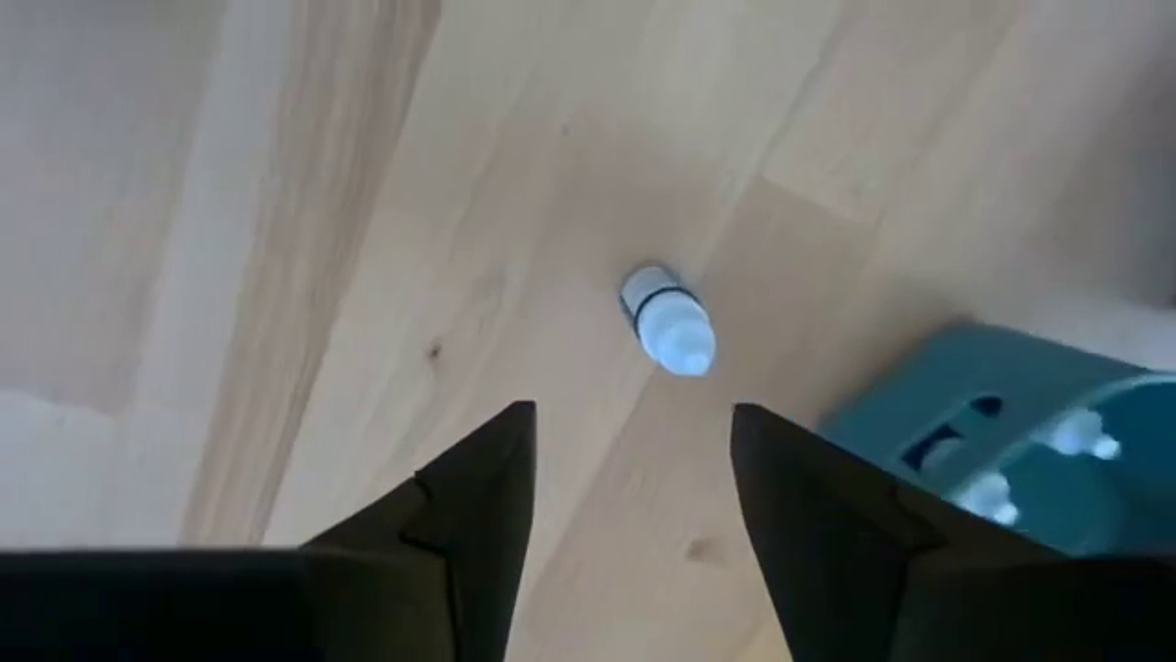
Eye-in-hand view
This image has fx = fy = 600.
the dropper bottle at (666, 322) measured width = 18 mm
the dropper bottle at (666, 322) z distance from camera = 143 mm
